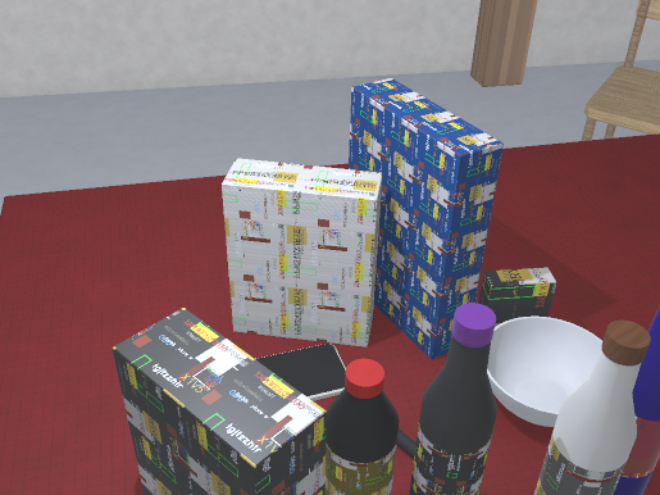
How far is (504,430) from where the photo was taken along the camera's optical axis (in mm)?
725

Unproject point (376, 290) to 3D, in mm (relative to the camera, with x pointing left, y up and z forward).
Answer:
(-56, -52, 869)

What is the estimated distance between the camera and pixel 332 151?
8.964 ft

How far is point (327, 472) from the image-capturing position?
59.7cm

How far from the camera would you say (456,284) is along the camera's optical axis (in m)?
0.76

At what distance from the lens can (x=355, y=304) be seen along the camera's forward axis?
78.9cm

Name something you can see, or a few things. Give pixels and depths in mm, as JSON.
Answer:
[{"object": "box", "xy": [424, 205], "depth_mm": 730}, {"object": "bottle", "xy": [455, 428], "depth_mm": 545}]

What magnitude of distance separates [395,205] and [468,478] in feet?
1.01

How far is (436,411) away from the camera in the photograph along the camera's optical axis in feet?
1.81

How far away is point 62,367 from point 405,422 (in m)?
0.38

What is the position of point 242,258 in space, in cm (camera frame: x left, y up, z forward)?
(9.3, -1.2, 77.8)

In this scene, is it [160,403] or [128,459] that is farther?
[128,459]

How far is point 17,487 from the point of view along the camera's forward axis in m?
0.67

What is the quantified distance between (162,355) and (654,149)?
3.400 feet

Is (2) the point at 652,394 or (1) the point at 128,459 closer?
(2) the point at 652,394

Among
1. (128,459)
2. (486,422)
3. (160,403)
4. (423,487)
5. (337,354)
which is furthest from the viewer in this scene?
(337,354)

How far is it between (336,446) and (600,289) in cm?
50.5

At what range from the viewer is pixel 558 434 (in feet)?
1.84
